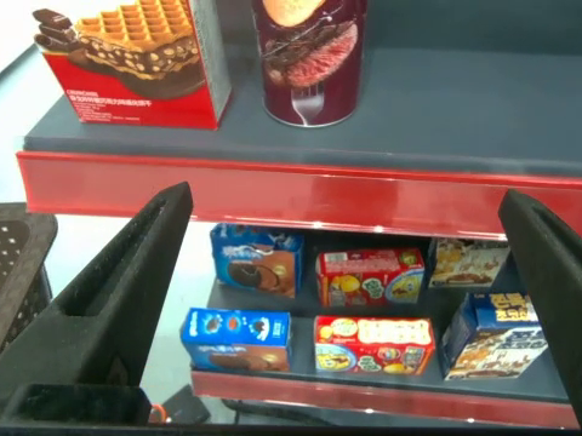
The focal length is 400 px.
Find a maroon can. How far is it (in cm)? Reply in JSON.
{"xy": [309, 29], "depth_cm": 21.2}
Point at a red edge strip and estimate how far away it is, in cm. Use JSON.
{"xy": [329, 395], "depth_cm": 55.2}
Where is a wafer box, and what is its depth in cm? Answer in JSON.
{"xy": [135, 53], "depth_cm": 22.2}
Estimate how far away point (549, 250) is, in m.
0.101
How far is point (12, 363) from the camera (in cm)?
6.8
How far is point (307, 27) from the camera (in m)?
0.211
